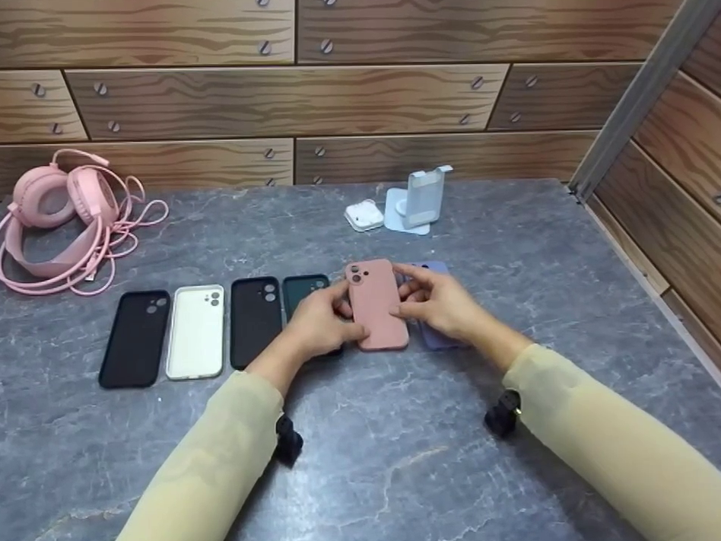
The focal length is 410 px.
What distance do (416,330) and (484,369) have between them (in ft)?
0.339

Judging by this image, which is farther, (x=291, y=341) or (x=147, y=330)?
(x=147, y=330)

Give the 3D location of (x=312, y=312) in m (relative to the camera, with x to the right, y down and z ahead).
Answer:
(-0.062, 0.054, 0.524)

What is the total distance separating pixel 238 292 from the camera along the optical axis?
61.9 centimetres

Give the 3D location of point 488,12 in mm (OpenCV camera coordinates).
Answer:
(187, -382, 637)

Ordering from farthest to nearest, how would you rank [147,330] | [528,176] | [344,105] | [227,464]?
[528,176], [344,105], [147,330], [227,464]

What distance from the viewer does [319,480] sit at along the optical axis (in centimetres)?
47.6

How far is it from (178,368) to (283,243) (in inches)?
10.71

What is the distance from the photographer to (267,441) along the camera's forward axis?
0.419 meters

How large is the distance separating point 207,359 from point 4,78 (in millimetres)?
526

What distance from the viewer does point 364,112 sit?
719mm

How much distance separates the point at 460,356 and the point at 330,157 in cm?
41.9

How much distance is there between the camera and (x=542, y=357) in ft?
1.583

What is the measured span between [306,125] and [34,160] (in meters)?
0.478

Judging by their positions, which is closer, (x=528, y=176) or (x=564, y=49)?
(x=564, y=49)

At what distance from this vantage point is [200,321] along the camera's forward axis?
1.886 feet

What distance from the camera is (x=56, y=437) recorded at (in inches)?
17.91

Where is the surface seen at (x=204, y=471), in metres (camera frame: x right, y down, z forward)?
(-0.137, 0.178, 0.353)

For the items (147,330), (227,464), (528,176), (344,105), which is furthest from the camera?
(528,176)

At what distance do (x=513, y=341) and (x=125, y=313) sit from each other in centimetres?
51.8

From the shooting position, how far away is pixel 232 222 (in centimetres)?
71.4

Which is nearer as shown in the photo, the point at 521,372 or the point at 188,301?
the point at 521,372

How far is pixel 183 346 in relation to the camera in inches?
21.53
